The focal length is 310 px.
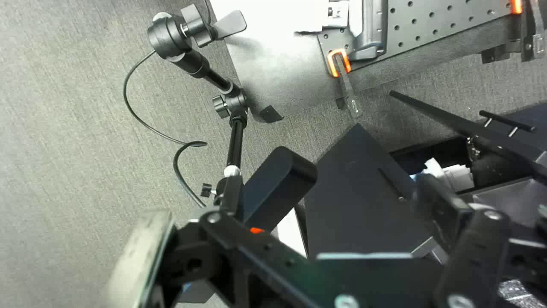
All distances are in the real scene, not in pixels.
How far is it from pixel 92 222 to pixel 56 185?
244mm

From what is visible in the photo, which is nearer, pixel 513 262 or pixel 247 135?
pixel 513 262

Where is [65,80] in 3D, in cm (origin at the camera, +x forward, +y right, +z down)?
(134.2, -89.3, -31.8)

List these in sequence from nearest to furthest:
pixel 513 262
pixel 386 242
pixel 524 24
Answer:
pixel 513 262
pixel 524 24
pixel 386 242

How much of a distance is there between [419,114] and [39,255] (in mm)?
1979

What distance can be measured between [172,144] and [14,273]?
1205mm

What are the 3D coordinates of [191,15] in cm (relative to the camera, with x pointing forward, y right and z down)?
(31.5, -8.3, -14.0)

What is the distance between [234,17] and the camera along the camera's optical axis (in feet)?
1.35

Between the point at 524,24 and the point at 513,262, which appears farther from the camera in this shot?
the point at 524,24

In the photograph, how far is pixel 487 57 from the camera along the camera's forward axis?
545 mm

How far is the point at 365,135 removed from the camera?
1.07 meters

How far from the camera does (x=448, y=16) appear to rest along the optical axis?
465mm

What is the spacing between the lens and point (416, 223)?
56.7cm

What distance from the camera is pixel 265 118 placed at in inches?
21.48

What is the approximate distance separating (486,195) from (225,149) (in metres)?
0.97

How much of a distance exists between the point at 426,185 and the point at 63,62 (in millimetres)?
1563

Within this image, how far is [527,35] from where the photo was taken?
451 mm

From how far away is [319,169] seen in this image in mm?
1206

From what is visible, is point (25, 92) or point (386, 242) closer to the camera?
point (386, 242)

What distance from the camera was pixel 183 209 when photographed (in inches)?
59.15

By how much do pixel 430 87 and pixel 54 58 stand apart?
1.55 m

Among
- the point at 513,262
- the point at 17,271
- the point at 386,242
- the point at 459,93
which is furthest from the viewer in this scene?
the point at 17,271

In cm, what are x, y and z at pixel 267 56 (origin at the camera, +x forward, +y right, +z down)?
(50.7, -1.1, -16.0)
